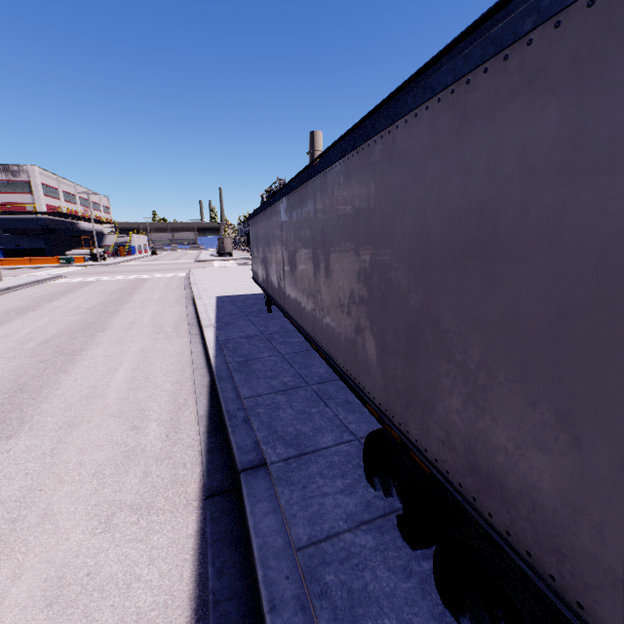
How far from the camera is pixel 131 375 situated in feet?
23.1

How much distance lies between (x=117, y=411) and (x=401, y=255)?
5.64 m

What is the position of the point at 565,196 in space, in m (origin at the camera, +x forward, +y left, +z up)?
(1.28, -1.04, 0.47)

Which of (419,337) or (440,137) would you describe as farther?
(419,337)

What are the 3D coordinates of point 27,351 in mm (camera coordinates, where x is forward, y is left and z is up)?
(8844, 8056, -1119)

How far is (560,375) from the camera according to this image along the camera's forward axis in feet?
4.47

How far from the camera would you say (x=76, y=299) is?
16984mm

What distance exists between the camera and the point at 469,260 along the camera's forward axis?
1802mm

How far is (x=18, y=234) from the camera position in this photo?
1921 inches

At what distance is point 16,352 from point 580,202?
12.1 metres

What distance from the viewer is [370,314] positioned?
310 cm

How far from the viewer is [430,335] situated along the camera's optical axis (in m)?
2.21

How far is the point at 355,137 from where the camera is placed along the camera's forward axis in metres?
3.05

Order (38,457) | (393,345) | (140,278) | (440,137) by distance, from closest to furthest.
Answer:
(440,137) → (393,345) → (38,457) → (140,278)

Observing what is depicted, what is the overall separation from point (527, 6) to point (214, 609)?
13.8ft

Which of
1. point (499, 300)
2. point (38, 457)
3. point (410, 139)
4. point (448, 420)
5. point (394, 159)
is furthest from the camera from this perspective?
point (38, 457)

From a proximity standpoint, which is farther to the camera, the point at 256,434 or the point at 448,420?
the point at 256,434

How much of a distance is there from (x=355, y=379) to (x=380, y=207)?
1.91 meters

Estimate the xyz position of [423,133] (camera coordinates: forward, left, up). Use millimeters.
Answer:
(2092, -748, 1200)

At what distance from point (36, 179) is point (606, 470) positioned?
68687mm

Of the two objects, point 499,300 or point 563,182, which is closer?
point 563,182

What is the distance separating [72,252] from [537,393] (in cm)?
7081

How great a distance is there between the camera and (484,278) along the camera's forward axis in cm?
171
